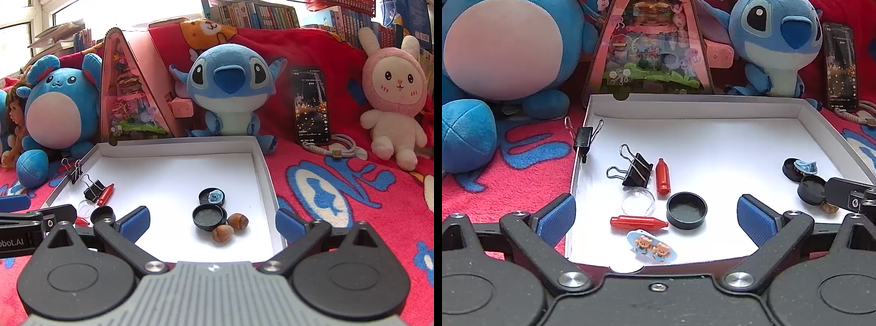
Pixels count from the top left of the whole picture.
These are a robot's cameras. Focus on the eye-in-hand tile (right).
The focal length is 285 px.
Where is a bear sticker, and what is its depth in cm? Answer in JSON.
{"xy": [654, 247], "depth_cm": 19.3}
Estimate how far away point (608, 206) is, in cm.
23.4
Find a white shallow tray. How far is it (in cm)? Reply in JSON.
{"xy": [698, 105], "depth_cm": 36.3}
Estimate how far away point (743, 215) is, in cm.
13.3
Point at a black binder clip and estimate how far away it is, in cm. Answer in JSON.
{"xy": [635, 170], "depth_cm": 25.6}
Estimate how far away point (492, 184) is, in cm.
23.6
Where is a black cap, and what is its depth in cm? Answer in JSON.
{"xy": [687, 210], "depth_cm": 23.3}
